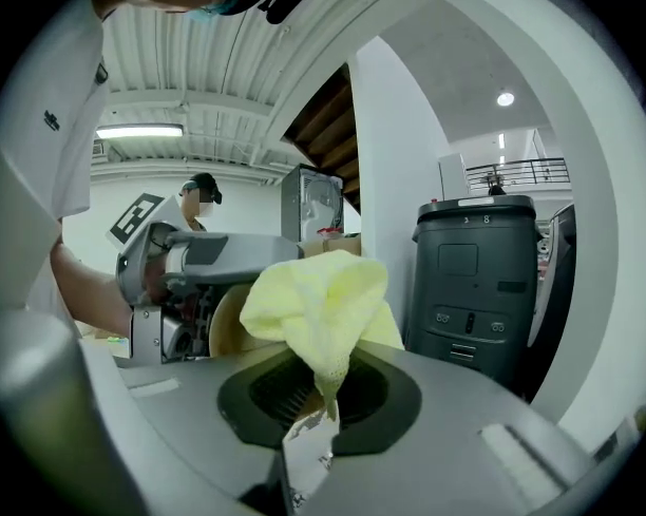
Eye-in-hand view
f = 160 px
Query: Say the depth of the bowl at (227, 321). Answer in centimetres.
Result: 10.6 centimetres
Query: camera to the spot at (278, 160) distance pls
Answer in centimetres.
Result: 248.2 centimetres
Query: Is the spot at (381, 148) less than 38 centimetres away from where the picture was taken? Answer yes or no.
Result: no
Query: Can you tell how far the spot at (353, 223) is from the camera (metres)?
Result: 2.798 metres
